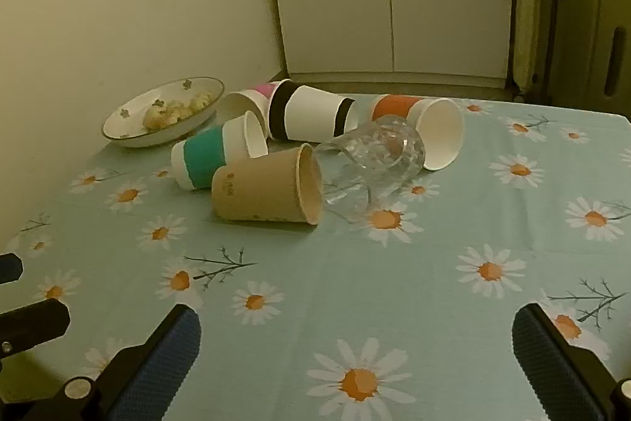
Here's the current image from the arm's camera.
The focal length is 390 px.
The brown kraft paper cup located at (279, 186) — how wide is it in reality? No need to be exact.
Answer: 0.05 m
From where the camera stands, is the pale blue daisy-print cloth or the teal-banded white cup located at (240, 138) closer?
Answer: The pale blue daisy-print cloth
Can you estimate how long the brown kraft paper cup located at (279, 186) is? No need to be exact.
Answer: 0.10 m
dist the pale blue daisy-print cloth located at (355, 382) to the teal-banded white cup located at (240, 138)? No need to be exact.
Answer: 0.24 m
